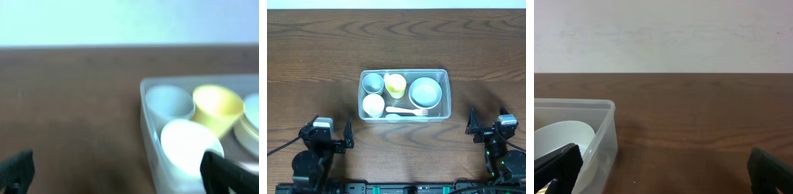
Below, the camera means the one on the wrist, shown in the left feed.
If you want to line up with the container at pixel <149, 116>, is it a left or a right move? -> right
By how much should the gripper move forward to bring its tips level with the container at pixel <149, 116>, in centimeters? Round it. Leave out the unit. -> 13
